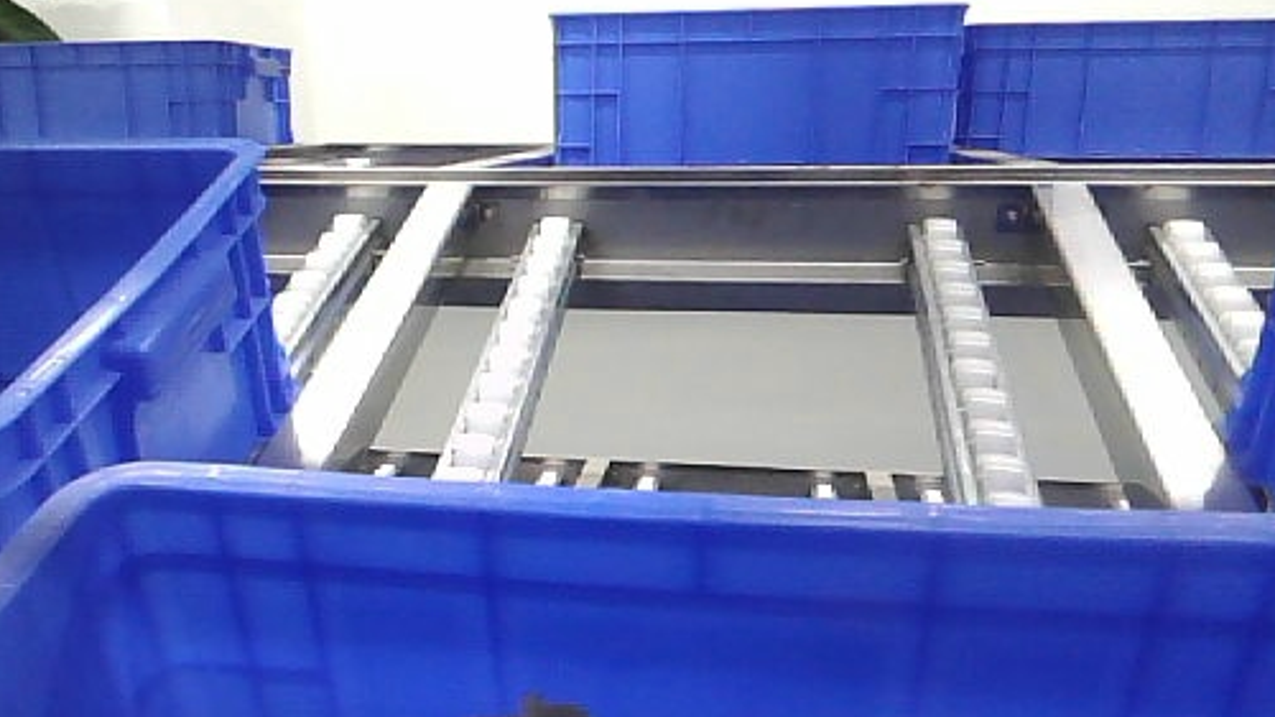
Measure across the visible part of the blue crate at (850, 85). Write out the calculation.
Physical size ~ 42.8 cm
Edges: (557, 87), (958, 83)
Size in pixels = sqrt((958 - 557)**2 + (87 - 83)**2) = 401 px
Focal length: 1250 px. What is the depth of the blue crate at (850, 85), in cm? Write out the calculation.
Depth = focal length * physical size / size in pixels = 1250 * 42.8 / 401 = 133.4 cm
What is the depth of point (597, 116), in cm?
141.7
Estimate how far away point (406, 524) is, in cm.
41.2
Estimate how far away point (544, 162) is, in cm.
134.2
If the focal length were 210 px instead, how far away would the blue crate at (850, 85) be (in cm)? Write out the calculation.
Depth = focal length * physical size / size in pixels = 210 * 42.8 / 401 = 22.4 cm
